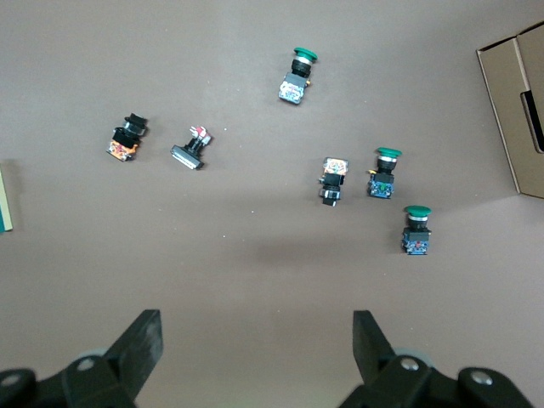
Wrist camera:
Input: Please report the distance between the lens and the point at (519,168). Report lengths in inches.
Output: 20.0
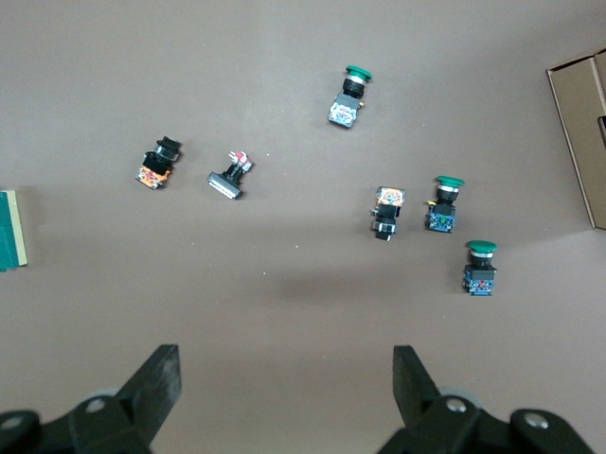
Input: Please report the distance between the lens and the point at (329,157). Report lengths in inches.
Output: 21.2
